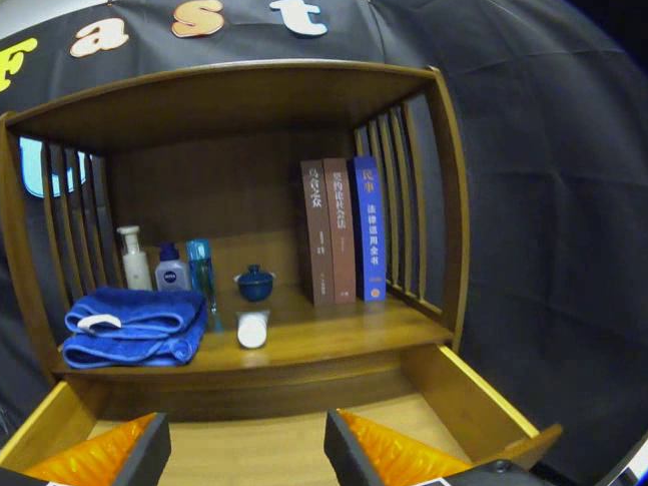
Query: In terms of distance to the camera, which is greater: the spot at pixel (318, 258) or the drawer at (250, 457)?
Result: spot at pixel (318, 258)
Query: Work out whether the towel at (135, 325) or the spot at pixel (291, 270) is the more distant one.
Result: spot at pixel (291, 270)
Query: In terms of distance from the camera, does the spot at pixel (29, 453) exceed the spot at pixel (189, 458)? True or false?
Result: False.
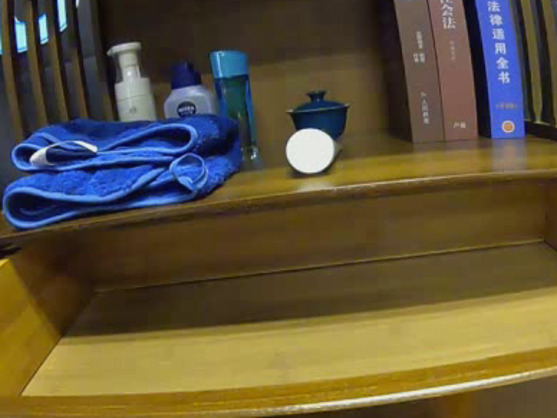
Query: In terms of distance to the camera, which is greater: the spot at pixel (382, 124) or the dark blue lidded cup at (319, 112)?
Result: spot at pixel (382, 124)
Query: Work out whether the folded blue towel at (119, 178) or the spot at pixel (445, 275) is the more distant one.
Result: spot at pixel (445, 275)
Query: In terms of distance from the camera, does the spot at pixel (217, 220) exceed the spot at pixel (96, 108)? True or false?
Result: False.
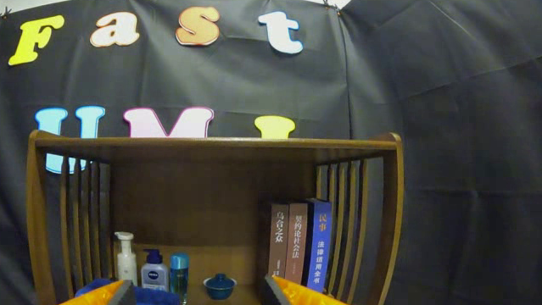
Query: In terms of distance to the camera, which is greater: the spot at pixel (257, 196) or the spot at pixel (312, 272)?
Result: spot at pixel (257, 196)
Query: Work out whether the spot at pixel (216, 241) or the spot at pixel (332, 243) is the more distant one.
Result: spot at pixel (216, 241)
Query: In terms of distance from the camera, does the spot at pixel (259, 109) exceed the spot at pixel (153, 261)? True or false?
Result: True.
